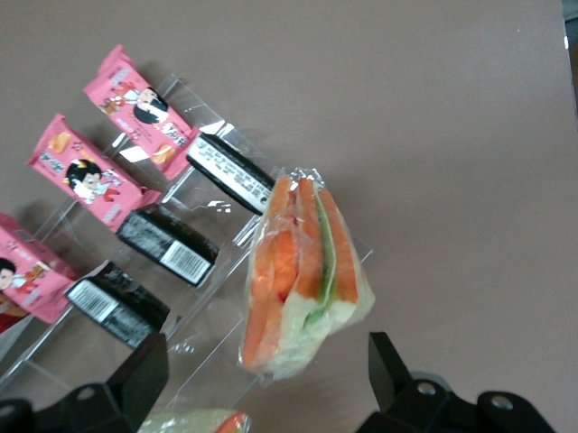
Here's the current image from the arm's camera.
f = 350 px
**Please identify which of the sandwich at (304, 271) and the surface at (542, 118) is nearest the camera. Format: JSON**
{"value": "sandwich at (304, 271)"}

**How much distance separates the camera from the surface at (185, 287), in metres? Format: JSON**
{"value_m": 0.412}

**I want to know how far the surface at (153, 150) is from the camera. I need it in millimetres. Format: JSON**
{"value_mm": 327}

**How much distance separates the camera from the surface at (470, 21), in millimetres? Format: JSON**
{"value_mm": 403}

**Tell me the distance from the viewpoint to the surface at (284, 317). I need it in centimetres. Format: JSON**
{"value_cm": 17.3}

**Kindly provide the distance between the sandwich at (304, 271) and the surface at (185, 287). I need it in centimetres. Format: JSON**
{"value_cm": 28.5}

